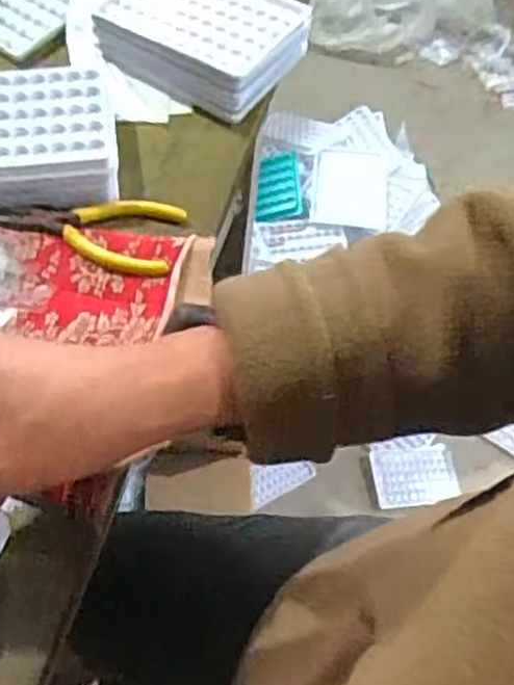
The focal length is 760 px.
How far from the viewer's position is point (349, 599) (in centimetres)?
42.6

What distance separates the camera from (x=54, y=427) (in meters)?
0.285

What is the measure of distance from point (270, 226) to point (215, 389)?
692 mm

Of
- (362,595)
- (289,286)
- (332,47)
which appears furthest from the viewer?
(332,47)

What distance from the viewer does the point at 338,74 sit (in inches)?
67.24

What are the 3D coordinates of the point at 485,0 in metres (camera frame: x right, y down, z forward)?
(0.483, -0.725, 1.764)

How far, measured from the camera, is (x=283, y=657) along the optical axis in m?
0.408

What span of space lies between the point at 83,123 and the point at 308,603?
1.072 feet

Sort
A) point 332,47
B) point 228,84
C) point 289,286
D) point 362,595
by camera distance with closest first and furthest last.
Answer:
point 289,286, point 362,595, point 228,84, point 332,47

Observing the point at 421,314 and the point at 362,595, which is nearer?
the point at 421,314

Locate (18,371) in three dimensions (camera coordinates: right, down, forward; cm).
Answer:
(-9.3, 1.2, 29.0)

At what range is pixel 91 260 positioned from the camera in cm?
45.2

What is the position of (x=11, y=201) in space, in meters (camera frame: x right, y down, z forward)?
(-0.152, -0.086, 0.472)

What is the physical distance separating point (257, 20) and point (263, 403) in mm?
345

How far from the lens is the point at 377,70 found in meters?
1.721

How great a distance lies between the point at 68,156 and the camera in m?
0.471

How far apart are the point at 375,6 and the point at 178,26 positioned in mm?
1296

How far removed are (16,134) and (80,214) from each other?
6.4 cm

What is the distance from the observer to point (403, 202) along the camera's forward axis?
1013 millimetres

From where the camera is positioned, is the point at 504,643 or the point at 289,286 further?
the point at 289,286

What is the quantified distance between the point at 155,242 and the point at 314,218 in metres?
0.546

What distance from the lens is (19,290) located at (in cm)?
43.6

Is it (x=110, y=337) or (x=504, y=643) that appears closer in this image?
(x=504, y=643)
